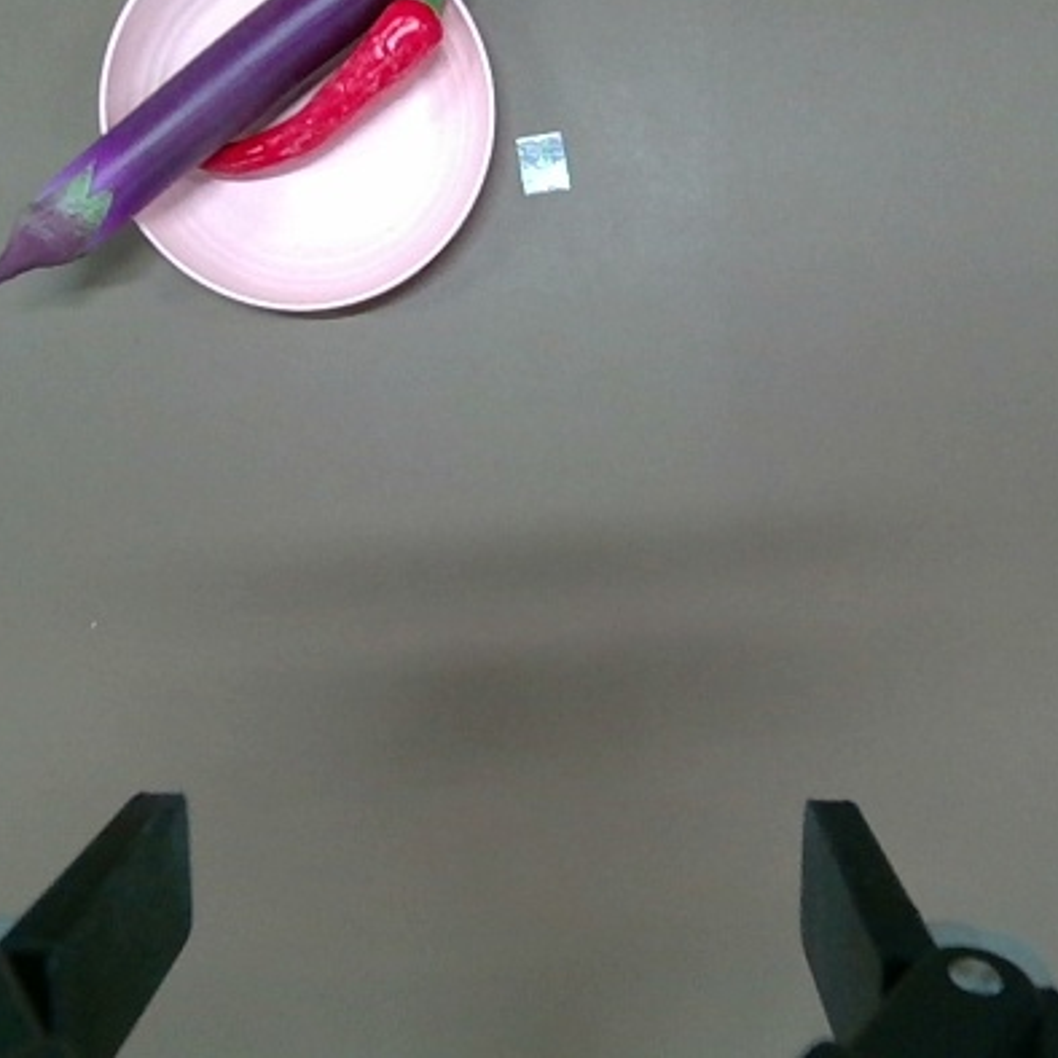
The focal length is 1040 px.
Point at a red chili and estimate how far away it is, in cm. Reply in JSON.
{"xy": [406, 30], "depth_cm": 51.4}
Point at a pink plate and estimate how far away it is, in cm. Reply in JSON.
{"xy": [318, 237], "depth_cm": 54.7}
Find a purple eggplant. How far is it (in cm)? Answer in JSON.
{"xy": [299, 30], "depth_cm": 50.2}
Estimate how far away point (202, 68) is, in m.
0.498
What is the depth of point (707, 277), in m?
0.552
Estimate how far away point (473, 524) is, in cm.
56.3
